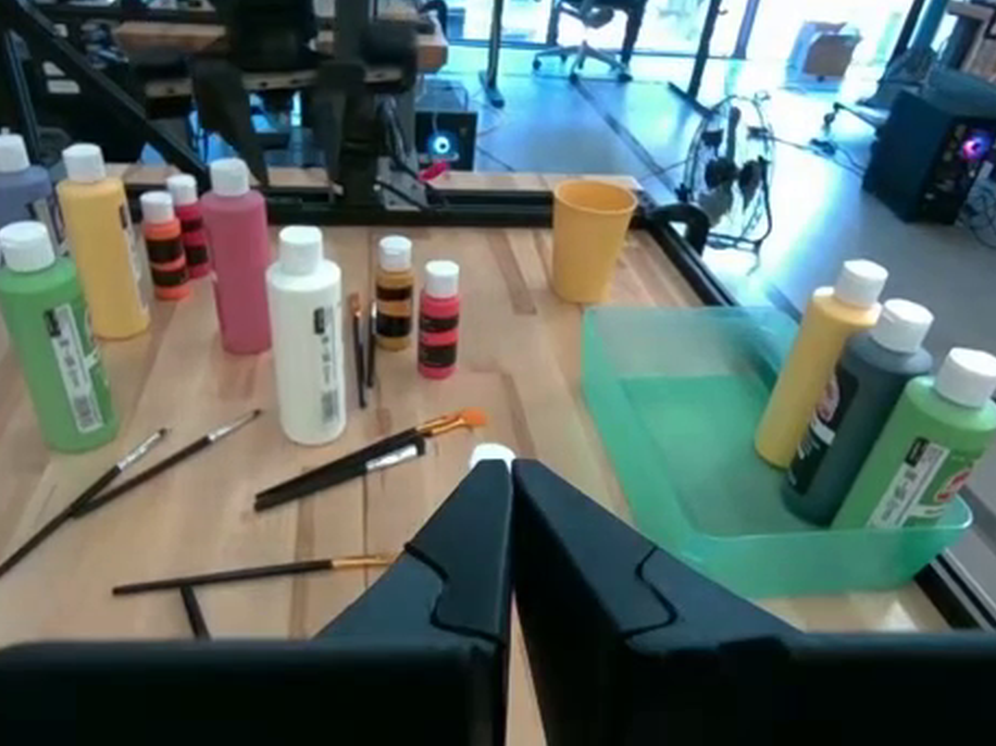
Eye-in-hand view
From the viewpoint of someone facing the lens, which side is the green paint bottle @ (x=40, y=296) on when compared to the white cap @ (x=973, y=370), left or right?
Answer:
Right.
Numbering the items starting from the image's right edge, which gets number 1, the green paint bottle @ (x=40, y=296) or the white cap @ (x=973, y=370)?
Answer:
The white cap.
